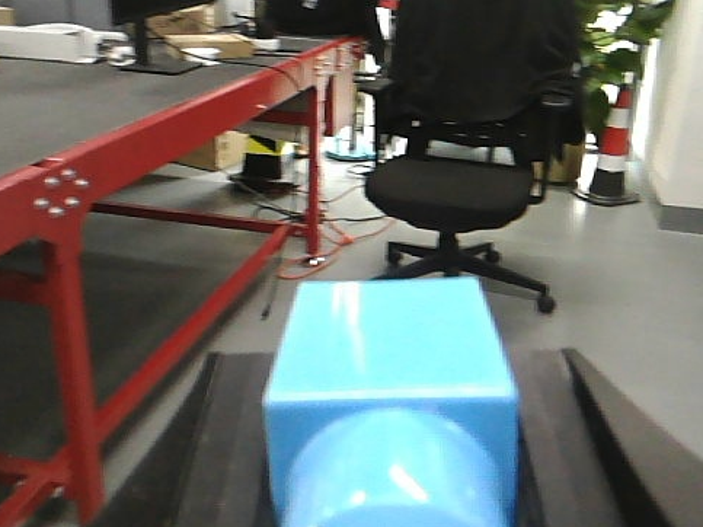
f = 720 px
what is distance between the spot at pixel (680,227) and the spot at pixel (499,379)
(Unit: meters) Just the number. 3.04
Is the spot at pixel (320,108) or is the spot at pixel (211,117) the farther one from the camera? spot at pixel (320,108)
What's the 3D distance the spot at pixel (658,287) to the spot at pixel (699,28)? (Unit: meters) Just the number. 0.96
The spot at pixel (58,112) is it farther from camera than the spot at pixel (680,227)? No
By what amount is the spot at pixel (699,28) deeper than the spot at pixel (499,379)? (Unit: meters) Just the number. 2.43
Straight-line distance, the spot at pixel (211,117) to the spot at pixel (320,108)? (Unit: meters) Just the number. 0.80
